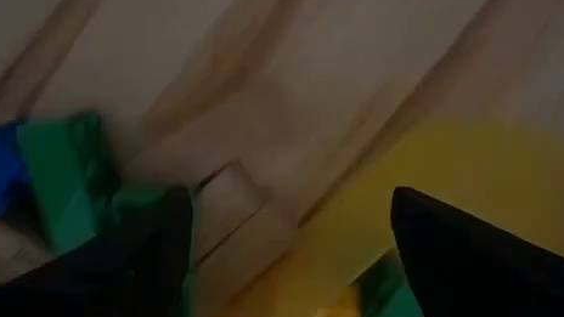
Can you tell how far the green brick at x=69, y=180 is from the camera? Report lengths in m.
The depth is 0.15 m.
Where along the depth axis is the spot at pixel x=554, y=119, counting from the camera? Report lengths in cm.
It's 21 cm away.
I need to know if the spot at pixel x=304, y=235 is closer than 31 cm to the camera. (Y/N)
Y.
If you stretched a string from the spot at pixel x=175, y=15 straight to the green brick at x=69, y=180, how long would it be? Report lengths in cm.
~8 cm
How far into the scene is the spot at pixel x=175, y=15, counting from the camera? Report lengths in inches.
I'd estimate 7 in.
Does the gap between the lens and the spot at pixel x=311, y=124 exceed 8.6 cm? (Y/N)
Y.
